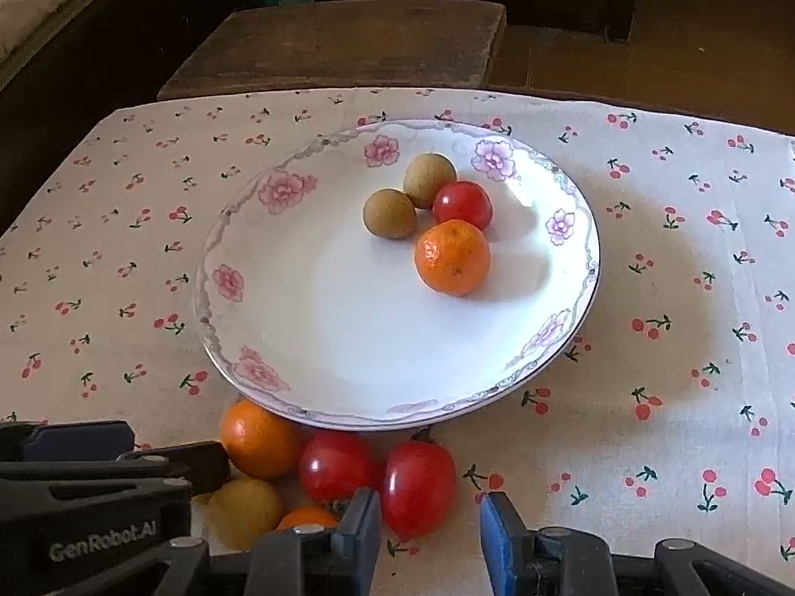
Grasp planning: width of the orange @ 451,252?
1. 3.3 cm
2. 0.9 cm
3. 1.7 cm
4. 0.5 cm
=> 1
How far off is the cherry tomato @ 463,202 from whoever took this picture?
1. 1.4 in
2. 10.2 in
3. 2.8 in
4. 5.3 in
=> 2
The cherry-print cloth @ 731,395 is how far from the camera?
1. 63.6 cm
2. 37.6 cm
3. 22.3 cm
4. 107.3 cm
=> 3
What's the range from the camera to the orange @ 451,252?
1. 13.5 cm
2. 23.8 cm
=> 2
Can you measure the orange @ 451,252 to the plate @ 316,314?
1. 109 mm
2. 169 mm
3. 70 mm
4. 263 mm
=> 3
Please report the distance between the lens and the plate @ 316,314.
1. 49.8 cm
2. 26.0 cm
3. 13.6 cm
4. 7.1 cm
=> 2
